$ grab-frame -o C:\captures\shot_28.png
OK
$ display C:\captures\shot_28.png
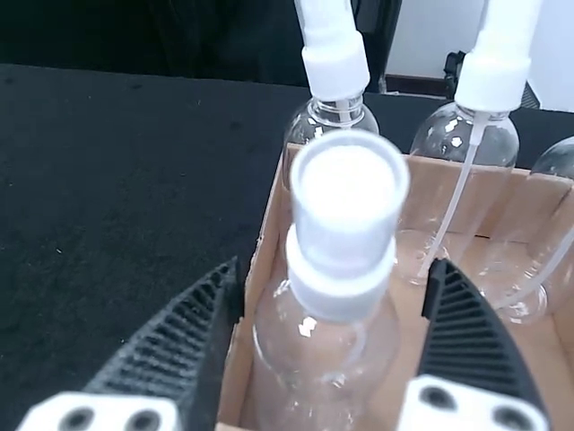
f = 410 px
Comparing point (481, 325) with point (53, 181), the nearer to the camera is point (481, 325).
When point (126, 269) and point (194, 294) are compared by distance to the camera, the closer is point (194, 294).
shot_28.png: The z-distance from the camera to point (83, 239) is 9.1 inches.
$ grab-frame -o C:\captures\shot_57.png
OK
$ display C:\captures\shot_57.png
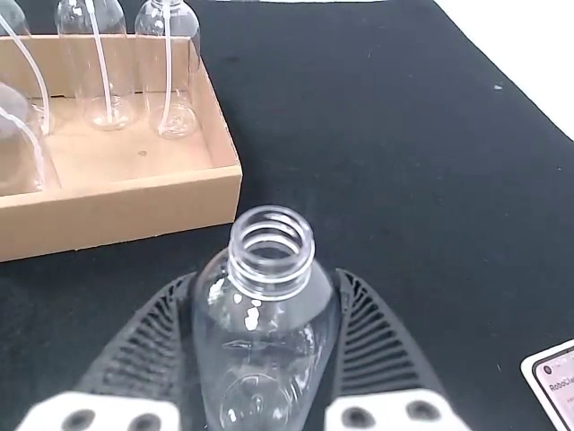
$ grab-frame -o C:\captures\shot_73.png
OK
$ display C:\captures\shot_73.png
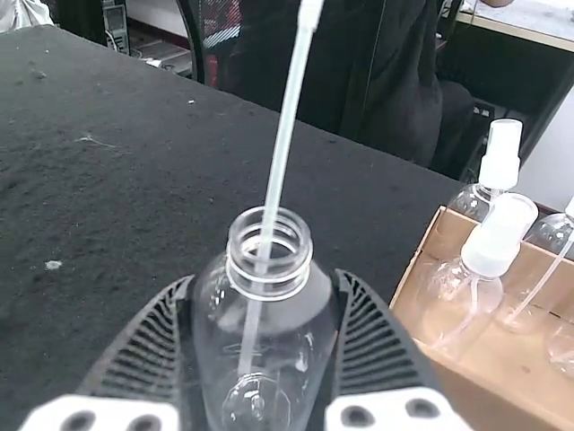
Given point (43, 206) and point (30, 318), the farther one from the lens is point (43, 206).
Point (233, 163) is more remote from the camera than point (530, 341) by 4.4 inches.
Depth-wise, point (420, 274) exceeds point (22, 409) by 4.1 inches.
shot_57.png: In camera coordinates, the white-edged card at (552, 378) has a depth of 10.2 inches.
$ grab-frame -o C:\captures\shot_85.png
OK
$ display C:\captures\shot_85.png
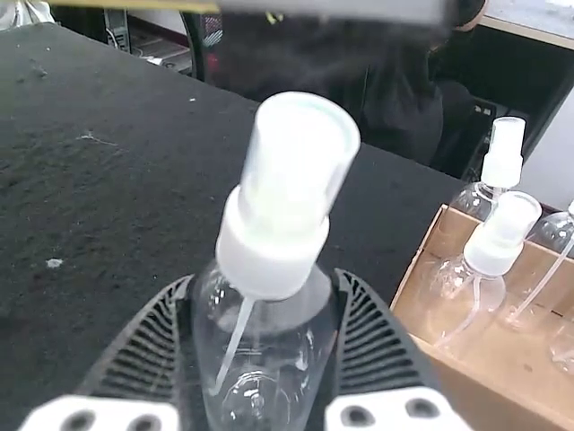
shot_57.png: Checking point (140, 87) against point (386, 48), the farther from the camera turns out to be point (386, 48).
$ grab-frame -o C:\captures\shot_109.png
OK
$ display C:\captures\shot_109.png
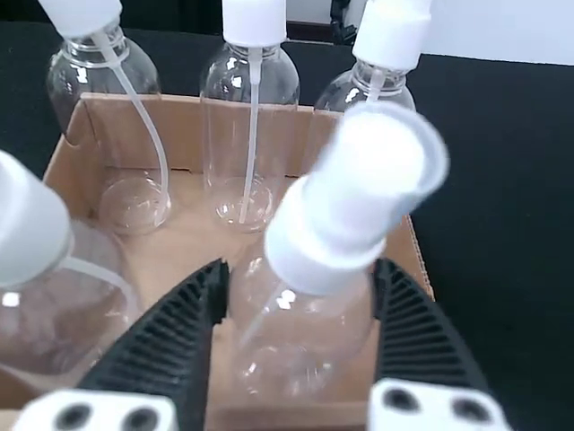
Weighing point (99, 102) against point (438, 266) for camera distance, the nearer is point (99, 102).
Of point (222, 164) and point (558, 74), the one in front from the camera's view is point (222, 164).
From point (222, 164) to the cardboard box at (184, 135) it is 2.0 inches.
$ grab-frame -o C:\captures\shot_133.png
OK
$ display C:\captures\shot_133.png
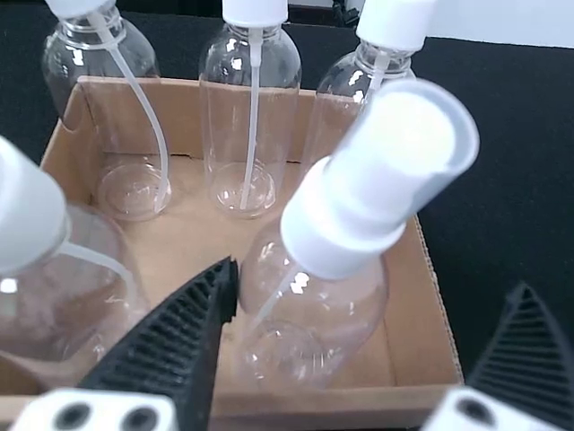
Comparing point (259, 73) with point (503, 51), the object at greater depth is point (503, 51).
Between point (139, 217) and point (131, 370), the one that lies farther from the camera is point (139, 217).
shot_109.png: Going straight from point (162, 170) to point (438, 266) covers 6.3 inches.
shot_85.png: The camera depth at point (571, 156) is 56.6 inches.
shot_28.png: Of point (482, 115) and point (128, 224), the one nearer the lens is point (482, 115).
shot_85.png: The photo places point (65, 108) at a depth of 17.9 inches.
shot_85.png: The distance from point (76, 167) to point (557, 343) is 16.9 inches.
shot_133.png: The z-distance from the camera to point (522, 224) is 9.6 inches.
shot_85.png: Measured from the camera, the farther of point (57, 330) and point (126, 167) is point (126, 167).
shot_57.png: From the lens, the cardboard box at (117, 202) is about 9.5 inches away.
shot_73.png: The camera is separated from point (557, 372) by 11.3 inches.
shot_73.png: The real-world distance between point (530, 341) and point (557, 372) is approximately 1.0 inches.
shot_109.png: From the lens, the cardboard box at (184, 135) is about 9.3 inches away.
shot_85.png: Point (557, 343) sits 12.0 inches from the camera.
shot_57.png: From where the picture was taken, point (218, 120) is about 11.0 inches away.
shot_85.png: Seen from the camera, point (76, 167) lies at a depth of 15.0 inches.
